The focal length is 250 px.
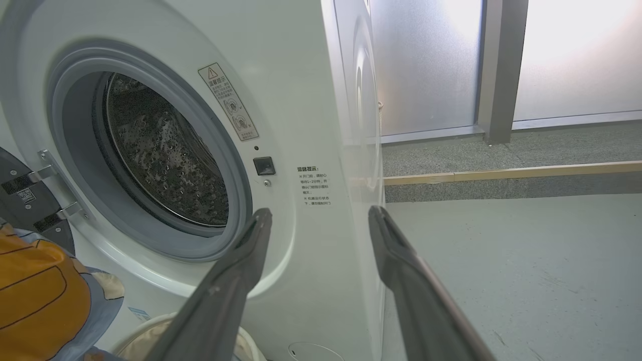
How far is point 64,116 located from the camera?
1.127ft

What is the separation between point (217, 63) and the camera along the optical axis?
9.55 inches

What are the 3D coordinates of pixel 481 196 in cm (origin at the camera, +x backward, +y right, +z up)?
(-92.2, 60.9, -6.4)

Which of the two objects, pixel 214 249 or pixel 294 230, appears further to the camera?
pixel 214 249

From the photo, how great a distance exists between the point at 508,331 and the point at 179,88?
760 millimetres

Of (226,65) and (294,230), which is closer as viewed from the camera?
(226,65)

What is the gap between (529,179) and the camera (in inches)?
33.38

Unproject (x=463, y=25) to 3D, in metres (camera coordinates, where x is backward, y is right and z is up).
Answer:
(-0.932, 0.557, 0.597)

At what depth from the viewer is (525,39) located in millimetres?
898

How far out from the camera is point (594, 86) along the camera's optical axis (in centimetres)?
91.9

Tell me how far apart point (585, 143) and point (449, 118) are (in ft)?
1.619

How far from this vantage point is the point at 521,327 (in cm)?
52.3

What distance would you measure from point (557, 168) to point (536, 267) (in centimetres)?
39.1

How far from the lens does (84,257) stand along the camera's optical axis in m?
0.521

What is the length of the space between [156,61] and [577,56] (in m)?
1.366

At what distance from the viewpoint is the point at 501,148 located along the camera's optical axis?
0.982 m

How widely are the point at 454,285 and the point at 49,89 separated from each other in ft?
2.933

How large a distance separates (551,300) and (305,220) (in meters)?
0.671

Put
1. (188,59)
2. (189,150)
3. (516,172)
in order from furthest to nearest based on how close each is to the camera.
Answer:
(516,172)
(189,150)
(188,59)

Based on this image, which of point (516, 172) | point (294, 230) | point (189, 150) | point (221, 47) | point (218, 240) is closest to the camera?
point (221, 47)

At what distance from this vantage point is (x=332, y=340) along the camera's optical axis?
40.9 centimetres

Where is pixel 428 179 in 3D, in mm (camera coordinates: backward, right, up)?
(-927, 407, -2)

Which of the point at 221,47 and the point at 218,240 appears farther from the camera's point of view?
the point at 218,240
